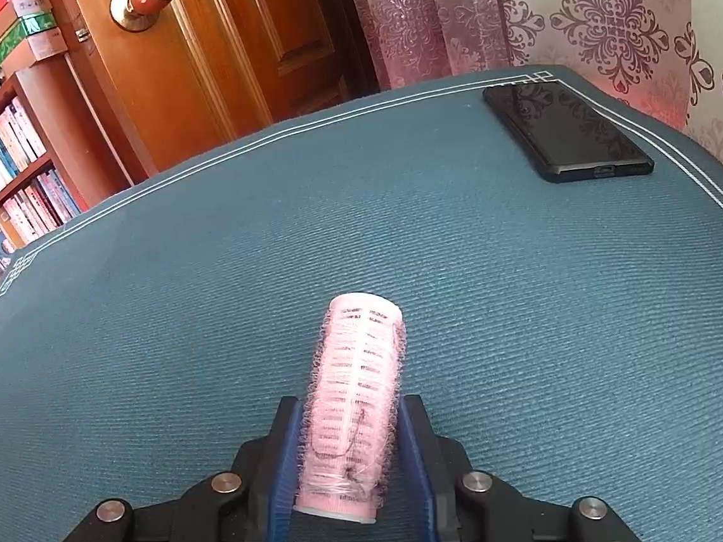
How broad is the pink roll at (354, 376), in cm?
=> Approx. 2.7cm.
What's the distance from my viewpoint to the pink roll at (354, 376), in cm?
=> Approx. 11.2cm.
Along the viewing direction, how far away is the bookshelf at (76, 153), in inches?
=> Approx. 32.5in.
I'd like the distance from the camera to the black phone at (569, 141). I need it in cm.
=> Approx. 19.6cm.
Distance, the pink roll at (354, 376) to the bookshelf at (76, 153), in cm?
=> Approx. 112.7cm.
